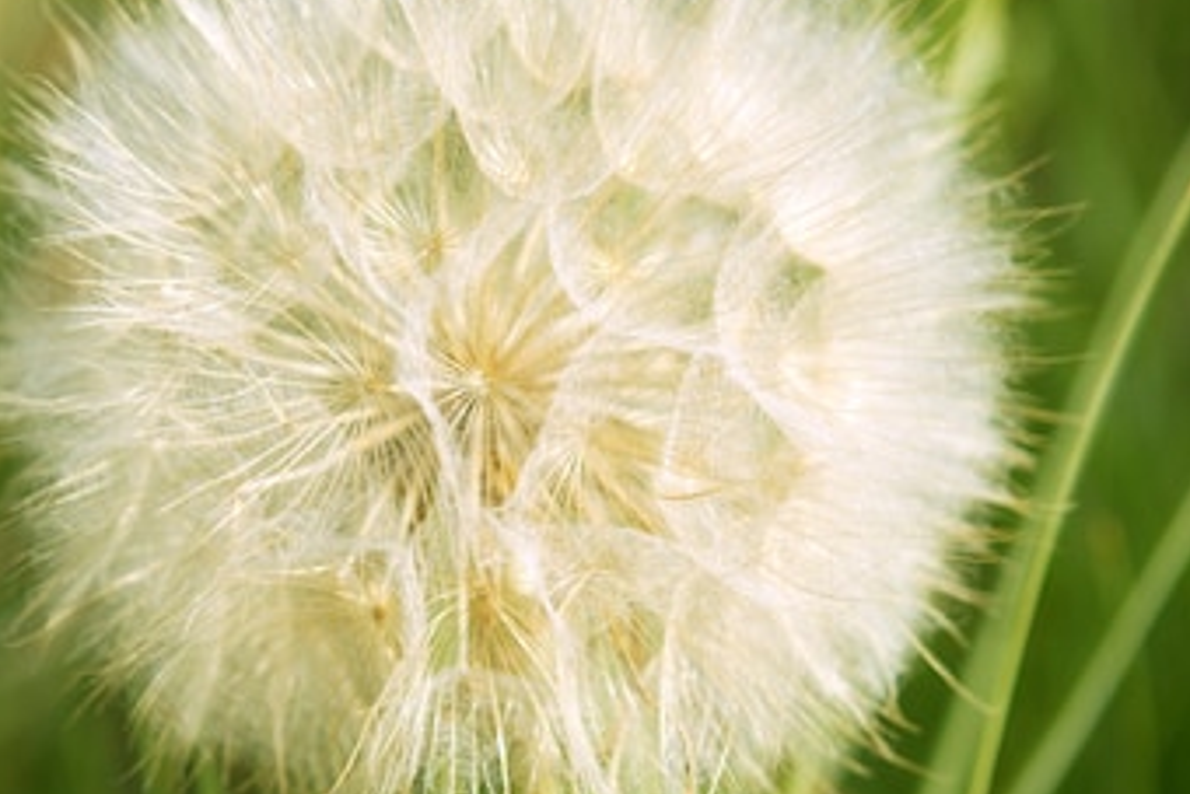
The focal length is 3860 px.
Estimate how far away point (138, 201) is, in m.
0.288
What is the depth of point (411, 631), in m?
0.270
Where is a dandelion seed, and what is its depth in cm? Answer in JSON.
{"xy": [505, 358], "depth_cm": 28.4}
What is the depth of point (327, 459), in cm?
27.9
